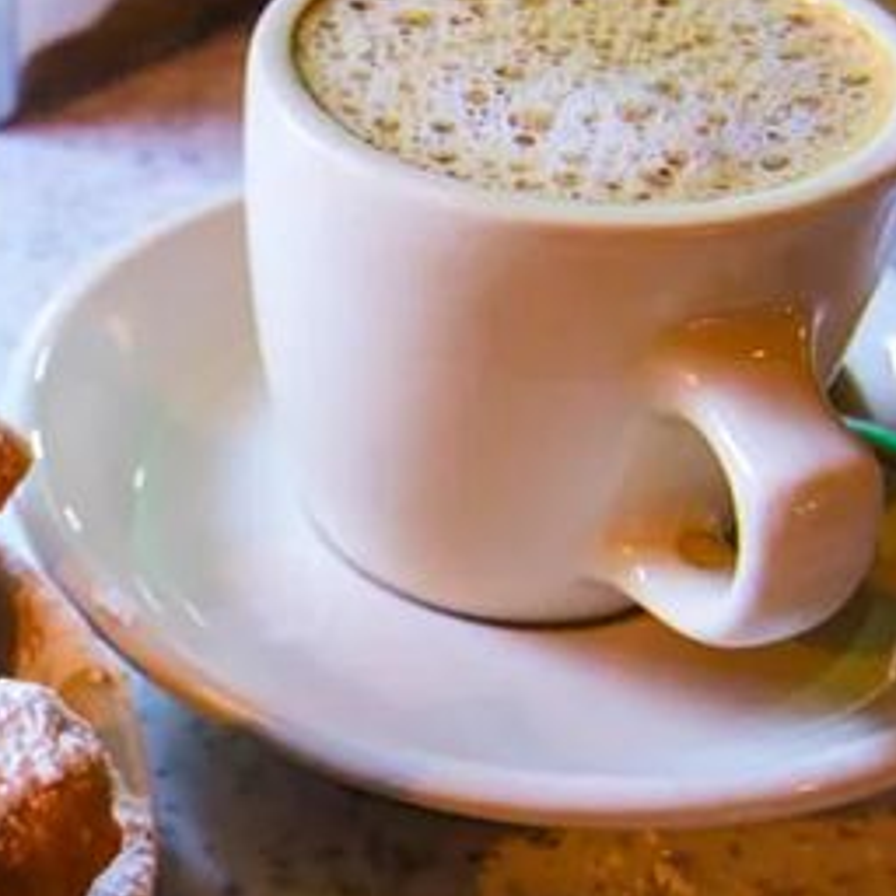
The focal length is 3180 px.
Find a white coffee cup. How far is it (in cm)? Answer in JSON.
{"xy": [575, 351], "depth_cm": 40.5}
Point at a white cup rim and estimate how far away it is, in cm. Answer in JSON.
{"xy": [572, 211], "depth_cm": 39.5}
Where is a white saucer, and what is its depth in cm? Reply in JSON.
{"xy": [519, 694], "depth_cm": 43.1}
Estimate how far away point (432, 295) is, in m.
0.41
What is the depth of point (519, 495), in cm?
42.4
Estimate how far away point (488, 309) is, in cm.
40.4
